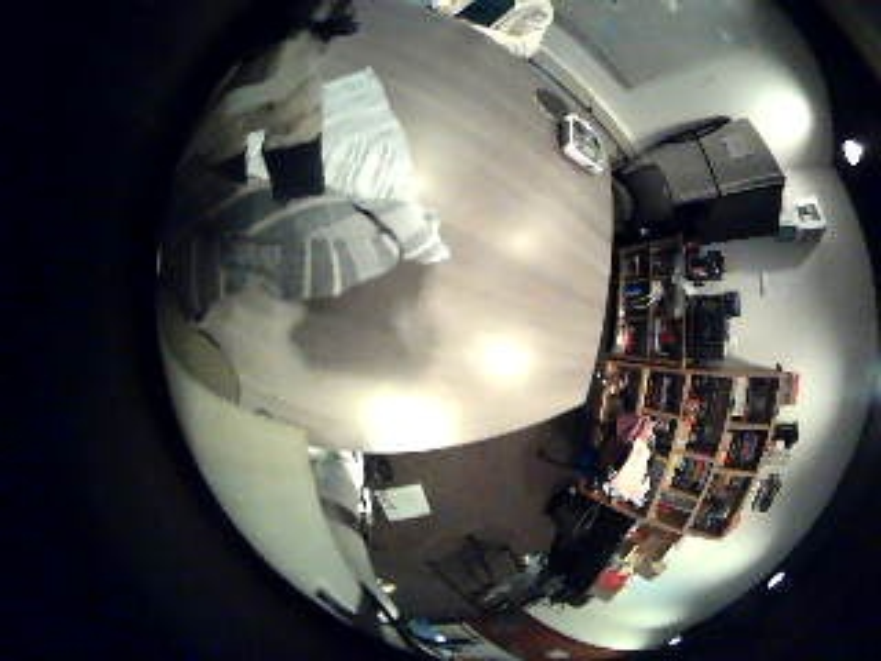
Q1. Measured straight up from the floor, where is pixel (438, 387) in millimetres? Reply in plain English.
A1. It's 0mm up.

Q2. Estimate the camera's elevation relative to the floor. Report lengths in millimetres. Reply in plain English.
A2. It's 323mm up.

